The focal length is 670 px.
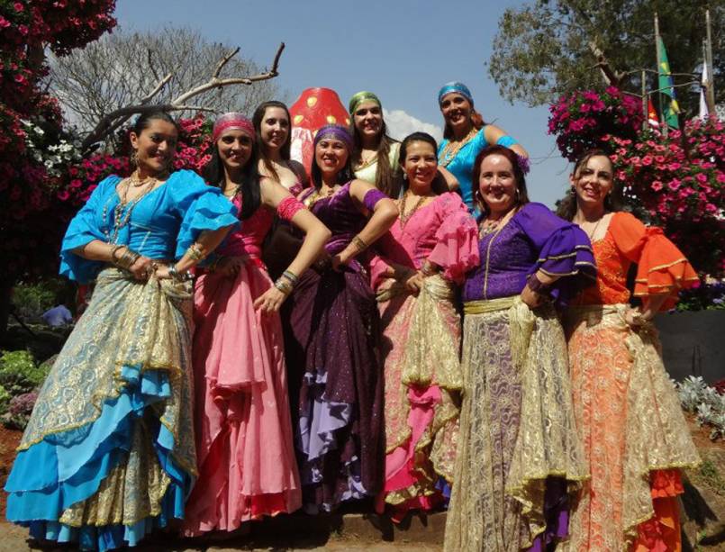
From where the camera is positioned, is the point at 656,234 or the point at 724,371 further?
the point at 724,371

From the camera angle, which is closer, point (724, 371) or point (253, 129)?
point (253, 129)

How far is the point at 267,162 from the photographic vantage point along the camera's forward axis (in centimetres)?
411

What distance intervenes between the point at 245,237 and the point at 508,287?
1.43 metres

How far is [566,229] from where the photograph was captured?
3096 millimetres

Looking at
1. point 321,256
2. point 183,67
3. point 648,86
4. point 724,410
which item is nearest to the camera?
point 321,256

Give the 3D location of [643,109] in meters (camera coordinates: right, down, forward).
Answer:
(2.61, -1.55, 6.21)

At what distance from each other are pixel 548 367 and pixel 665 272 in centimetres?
71

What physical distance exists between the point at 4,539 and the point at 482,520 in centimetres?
239

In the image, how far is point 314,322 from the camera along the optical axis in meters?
3.68

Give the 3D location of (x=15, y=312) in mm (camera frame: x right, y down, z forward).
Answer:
(-4238, 451, 8180)

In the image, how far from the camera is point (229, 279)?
3561 mm

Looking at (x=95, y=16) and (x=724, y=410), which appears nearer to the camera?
(x=724, y=410)

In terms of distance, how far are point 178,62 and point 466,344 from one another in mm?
19154

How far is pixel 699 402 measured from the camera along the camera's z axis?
18.1 feet

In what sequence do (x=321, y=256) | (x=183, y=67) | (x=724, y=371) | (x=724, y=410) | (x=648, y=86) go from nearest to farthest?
(x=321, y=256) → (x=724, y=410) → (x=724, y=371) → (x=648, y=86) → (x=183, y=67)

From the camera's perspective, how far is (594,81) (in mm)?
17125

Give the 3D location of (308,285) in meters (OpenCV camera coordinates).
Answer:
(-0.30, 0.05, 3.78)

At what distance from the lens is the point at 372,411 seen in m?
3.54

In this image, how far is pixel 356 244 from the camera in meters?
3.60

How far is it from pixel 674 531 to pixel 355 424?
1586mm

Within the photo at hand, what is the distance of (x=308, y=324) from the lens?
3684mm

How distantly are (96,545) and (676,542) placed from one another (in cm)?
270
